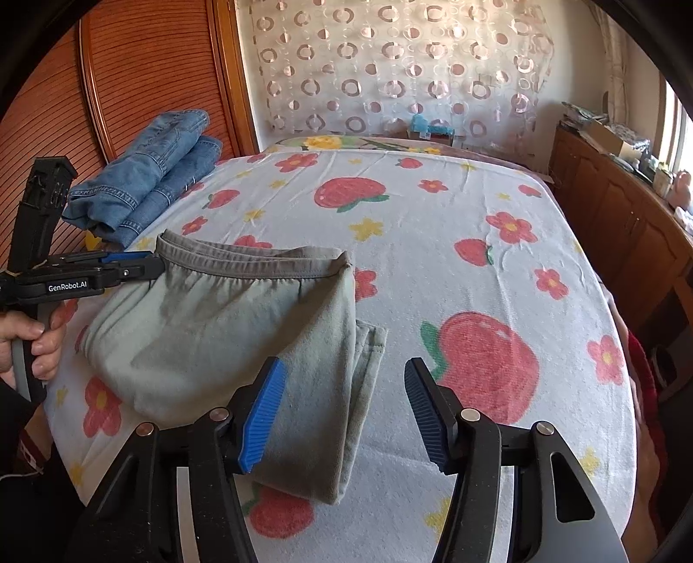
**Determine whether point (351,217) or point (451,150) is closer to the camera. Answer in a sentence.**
The closer one is point (351,217).

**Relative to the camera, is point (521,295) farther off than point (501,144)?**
No

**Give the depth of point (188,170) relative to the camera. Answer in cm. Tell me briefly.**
About 33.6 centimeters from the camera.

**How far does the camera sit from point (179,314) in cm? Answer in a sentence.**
It's about 16.9 centimeters away.

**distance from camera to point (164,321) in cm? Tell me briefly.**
About 16.5 centimeters.

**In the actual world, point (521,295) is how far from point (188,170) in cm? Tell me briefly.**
45.4 centimeters or so.

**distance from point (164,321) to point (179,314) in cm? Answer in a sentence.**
That's roughly 1.4 centimeters.

